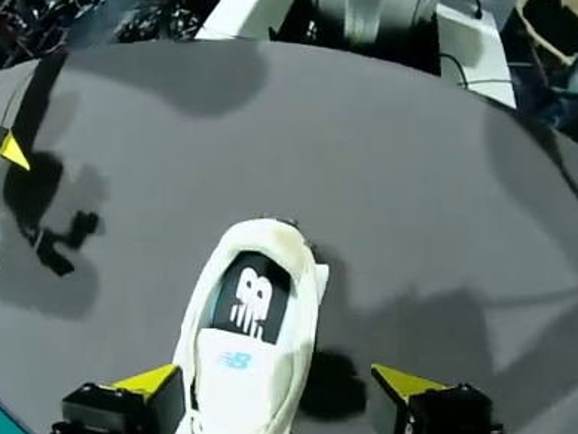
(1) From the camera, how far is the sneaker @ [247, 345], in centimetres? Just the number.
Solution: 19.7
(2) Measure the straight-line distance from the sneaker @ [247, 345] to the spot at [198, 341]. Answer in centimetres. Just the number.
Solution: 3.5
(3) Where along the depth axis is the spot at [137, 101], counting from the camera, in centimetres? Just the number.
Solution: 37.4
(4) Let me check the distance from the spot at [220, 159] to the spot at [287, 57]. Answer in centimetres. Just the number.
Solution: 17.0
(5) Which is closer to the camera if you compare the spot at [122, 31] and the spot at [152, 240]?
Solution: spot at [152, 240]
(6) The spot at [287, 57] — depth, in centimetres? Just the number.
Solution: 37.7
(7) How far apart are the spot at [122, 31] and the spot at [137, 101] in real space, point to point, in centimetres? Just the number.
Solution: 168.1
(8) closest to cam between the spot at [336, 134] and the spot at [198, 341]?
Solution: spot at [198, 341]
